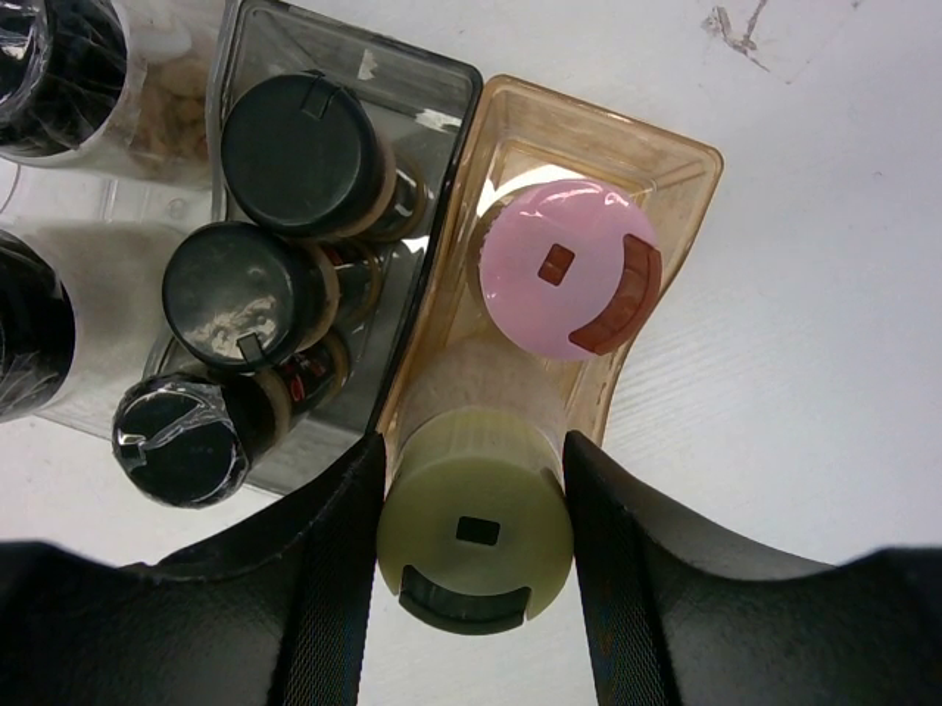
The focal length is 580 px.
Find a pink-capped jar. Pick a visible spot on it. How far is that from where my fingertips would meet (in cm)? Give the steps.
Where the fingertips would meet: at (477, 432), depth ≈ 14.9 cm
Pink-capped jar: at (567, 275), depth ≈ 14.6 cm
Ahead = object depth - fingertip depth = 14.6 - 14.9 = -0.3 cm
Right of the fingertips ≈ 2.3 cm
Down from the fingertips ≈ -4.0 cm
Distance = √(ahead² + right² + down²) = √((-0.3)² + 2.3² + (-4.0)²) = 4.6 cm
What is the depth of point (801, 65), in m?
0.235
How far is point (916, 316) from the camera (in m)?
0.253
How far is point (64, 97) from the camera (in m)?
0.147
